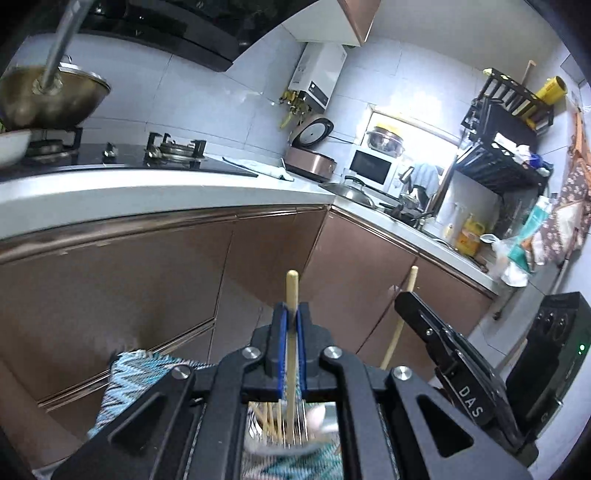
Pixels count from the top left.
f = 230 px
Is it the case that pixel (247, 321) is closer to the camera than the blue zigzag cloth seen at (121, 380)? nope
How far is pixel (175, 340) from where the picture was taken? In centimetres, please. Pixel (175, 340) sits about 48.6 cm away.
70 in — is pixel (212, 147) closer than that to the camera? yep
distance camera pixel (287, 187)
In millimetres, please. 662 mm or so.
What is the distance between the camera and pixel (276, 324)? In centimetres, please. Close to 10.4 cm.
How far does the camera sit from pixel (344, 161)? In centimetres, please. 147.0 cm or so.
